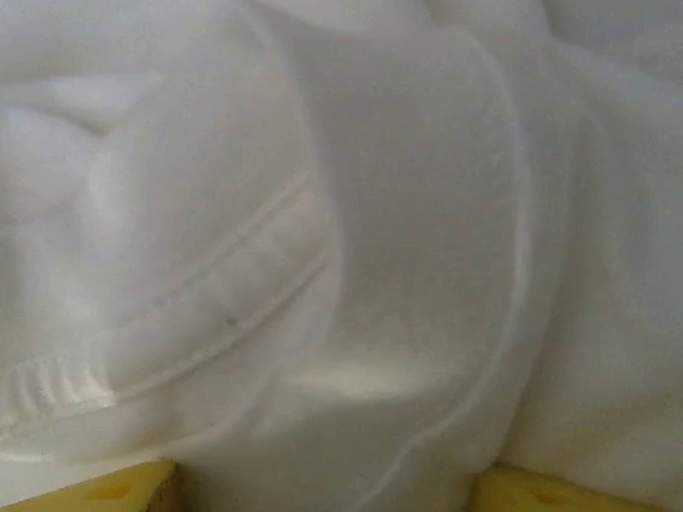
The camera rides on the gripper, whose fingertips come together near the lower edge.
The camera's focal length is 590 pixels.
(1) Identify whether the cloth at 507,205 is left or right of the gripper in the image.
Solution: right
